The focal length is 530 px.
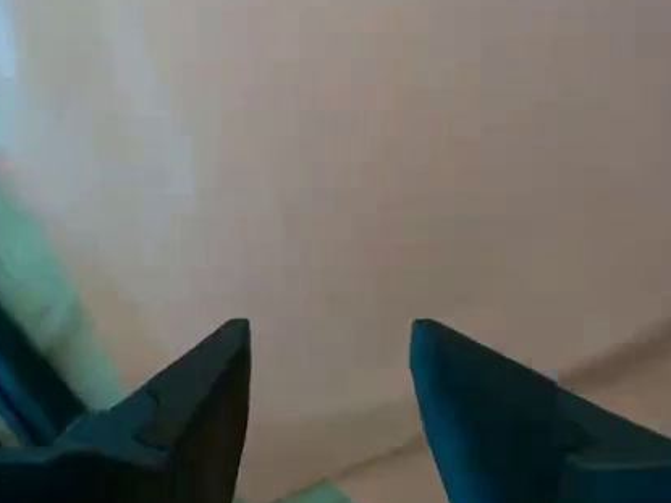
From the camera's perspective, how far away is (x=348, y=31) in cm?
18.0

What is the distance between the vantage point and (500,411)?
0.242ft

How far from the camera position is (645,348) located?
16.5 centimetres

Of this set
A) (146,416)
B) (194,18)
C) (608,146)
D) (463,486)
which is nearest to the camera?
(146,416)

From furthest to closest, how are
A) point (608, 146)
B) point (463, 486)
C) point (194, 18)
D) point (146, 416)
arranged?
1. point (194, 18)
2. point (608, 146)
3. point (463, 486)
4. point (146, 416)

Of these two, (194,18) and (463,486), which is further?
(194,18)

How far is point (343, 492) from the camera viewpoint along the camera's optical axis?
194 millimetres

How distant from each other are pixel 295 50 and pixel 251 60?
1.7 centimetres

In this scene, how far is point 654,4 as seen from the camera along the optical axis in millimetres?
158

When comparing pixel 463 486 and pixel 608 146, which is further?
pixel 608 146

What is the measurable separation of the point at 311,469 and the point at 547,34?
16.7 cm

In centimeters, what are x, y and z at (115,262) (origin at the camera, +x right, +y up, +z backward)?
(-9.3, -0.5, -21.2)

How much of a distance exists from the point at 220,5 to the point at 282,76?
3.8 centimetres

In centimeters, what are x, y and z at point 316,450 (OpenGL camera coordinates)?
(-0.8, -7.4, -19.5)

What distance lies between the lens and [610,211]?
0.164m

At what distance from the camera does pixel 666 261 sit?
0.532ft

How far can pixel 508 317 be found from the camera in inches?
6.86

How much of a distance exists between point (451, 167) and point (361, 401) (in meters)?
0.087

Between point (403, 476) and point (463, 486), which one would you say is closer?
point (463, 486)

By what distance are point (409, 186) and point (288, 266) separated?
0.051 meters

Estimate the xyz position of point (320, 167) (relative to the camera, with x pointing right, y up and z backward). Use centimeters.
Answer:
(-0.6, 3.0, -18.6)

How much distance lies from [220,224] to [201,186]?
17mm

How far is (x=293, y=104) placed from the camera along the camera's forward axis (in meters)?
0.187
